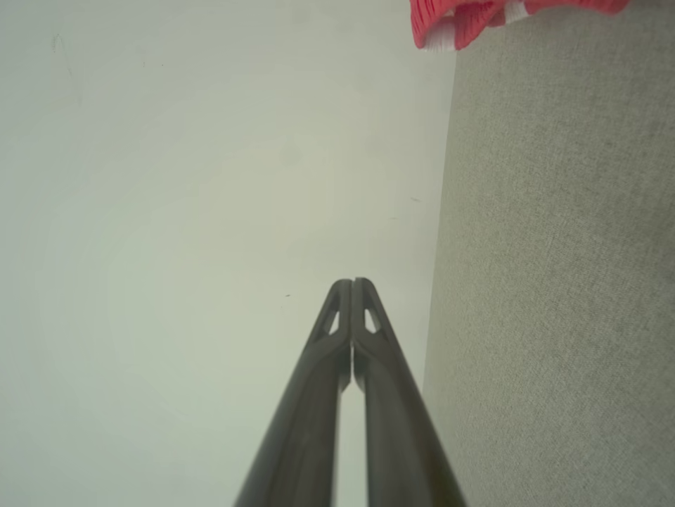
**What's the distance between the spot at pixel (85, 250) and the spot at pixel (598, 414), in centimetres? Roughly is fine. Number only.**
67

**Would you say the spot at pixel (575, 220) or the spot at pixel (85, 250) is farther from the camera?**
spot at pixel (85, 250)

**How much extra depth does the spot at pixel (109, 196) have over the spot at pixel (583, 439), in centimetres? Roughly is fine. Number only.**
38

